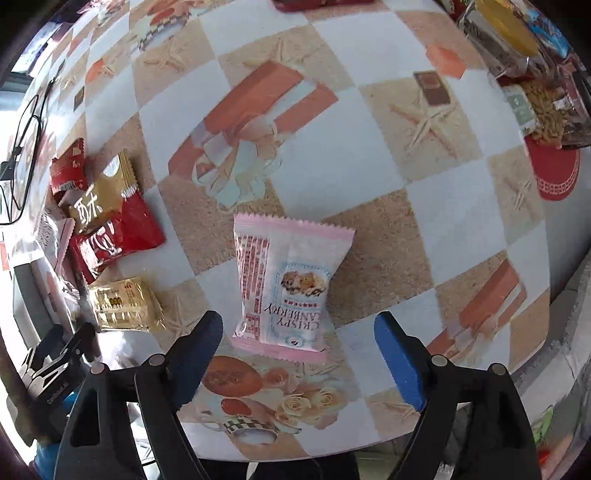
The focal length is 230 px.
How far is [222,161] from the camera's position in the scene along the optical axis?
0.575 ft

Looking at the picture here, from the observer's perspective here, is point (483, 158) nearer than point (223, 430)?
Yes

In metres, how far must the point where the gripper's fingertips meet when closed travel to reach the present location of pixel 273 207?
0.090

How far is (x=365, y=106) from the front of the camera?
154mm

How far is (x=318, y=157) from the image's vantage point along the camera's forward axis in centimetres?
16.8

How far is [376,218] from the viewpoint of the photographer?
17.2cm

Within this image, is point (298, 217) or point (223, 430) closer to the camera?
point (298, 217)

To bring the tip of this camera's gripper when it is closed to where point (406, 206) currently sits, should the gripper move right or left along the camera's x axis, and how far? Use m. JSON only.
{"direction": "right", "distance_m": 0.086}

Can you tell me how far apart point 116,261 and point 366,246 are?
27.1 centimetres

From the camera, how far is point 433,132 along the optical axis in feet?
0.496

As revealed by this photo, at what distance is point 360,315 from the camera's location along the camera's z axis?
0.190 m

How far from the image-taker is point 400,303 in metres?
0.184

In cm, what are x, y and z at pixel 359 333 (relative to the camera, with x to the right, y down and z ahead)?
(5.6, 7.3, 19.3)

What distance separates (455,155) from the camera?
15.2 cm

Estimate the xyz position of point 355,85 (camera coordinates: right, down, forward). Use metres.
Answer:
(0.048, -0.141, 0.151)

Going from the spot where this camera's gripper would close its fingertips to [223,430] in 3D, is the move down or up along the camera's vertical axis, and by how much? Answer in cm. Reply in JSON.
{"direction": "down", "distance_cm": 22.5}

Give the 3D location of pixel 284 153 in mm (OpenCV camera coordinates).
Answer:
(-11, -79, 169)

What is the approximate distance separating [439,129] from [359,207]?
0.107 meters

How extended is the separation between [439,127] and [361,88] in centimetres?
7.6

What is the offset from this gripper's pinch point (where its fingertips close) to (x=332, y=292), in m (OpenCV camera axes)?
(0.027, -0.003, 0.058)

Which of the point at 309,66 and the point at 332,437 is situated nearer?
the point at 309,66

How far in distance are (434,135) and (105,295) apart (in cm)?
38.6

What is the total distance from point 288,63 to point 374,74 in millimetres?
77

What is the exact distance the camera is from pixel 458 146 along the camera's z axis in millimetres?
150

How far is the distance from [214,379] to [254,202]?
0.666 feet
